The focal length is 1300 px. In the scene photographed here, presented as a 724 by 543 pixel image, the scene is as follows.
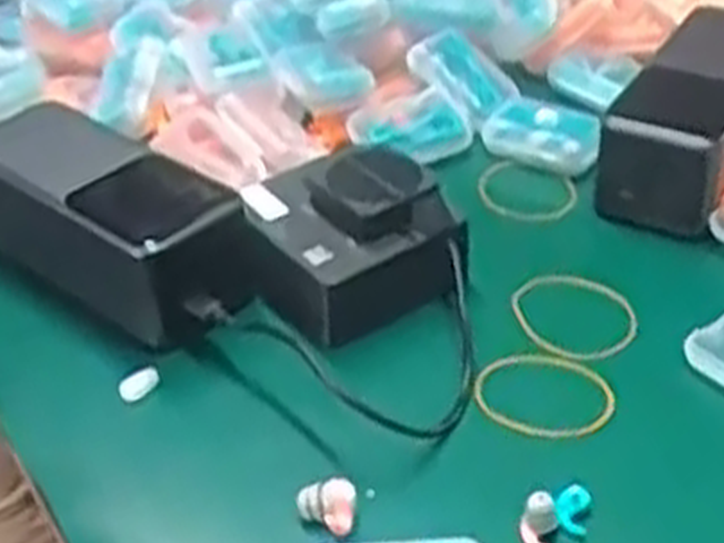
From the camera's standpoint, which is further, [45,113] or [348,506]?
[45,113]

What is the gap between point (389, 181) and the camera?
50.8cm

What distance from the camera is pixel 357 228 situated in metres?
0.493

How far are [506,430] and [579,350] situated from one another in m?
0.052

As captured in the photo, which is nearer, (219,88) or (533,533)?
(533,533)

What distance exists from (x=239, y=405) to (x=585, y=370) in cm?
12.8

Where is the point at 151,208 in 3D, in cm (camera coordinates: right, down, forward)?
(-8.2, -2.5, 50.8)

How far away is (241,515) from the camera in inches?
16.82

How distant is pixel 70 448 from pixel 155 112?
0.169m

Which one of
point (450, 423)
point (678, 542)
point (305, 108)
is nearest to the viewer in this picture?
point (678, 542)

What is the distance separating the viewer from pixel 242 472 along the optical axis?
44.3 cm

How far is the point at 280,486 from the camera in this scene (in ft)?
1.429

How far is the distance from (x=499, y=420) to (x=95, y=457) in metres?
0.143

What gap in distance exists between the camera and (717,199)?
21.05 inches

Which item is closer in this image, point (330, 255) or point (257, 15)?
point (330, 255)

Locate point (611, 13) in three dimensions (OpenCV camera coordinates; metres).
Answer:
(0.128, -0.132, 0.659)

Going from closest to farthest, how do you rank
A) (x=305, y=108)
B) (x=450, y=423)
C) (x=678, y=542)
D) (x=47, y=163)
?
(x=678, y=542) < (x=450, y=423) < (x=47, y=163) < (x=305, y=108)

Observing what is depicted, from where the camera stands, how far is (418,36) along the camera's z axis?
0.621 meters

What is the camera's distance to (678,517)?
420 mm

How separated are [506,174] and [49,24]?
225 mm

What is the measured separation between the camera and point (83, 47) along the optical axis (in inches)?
24.87

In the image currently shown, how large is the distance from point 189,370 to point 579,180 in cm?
19.9

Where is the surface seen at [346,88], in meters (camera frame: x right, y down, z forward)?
(-0.007, -0.084, 0.597)
